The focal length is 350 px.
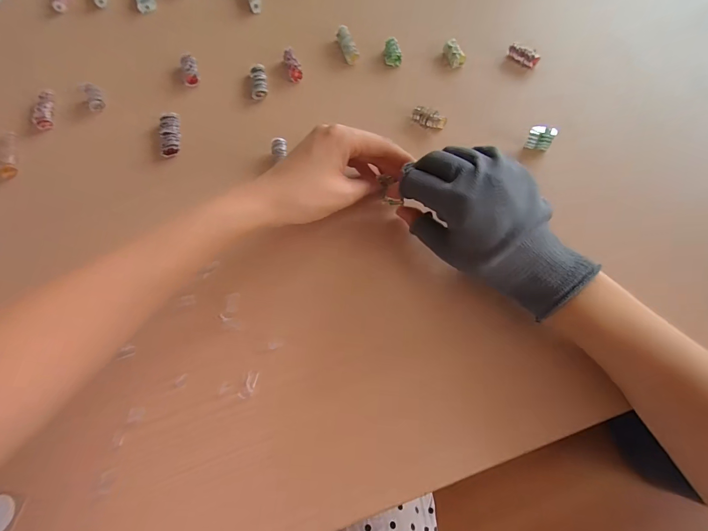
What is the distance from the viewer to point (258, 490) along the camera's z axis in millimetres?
240

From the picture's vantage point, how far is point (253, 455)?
0.247m

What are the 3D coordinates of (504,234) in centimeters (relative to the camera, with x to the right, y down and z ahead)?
(9.9, -2.0, 23.3)

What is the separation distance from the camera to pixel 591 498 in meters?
0.849

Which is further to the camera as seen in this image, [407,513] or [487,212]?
[407,513]

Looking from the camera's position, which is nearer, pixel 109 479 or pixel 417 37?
pixel 109 479

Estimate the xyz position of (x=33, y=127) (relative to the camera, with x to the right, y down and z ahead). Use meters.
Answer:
(-0.333, -0.144, 0.369)

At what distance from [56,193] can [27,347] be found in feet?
0.779

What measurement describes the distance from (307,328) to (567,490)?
1.001 metres

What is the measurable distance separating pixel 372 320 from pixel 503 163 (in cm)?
15.7

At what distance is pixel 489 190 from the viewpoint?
23.2 centimetres

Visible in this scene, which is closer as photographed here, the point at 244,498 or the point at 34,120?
the point at 244,498

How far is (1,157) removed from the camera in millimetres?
345

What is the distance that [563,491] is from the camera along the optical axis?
91.9 cm

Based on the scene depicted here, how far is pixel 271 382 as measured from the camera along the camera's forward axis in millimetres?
266

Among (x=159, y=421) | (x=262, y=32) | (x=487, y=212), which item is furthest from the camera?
(x=262, y=32)

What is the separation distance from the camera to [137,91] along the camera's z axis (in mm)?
384

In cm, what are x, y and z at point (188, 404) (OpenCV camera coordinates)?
(-12.0, 10.1, 25.8)

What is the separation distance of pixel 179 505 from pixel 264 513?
0.188ft

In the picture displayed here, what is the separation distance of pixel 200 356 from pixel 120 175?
20.6 centimetres

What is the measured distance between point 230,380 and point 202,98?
299 millimetres

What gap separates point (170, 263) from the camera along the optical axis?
22.2cm

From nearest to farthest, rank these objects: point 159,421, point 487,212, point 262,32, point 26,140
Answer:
point 487,212, point 159,421, point 26,140, point 262,32
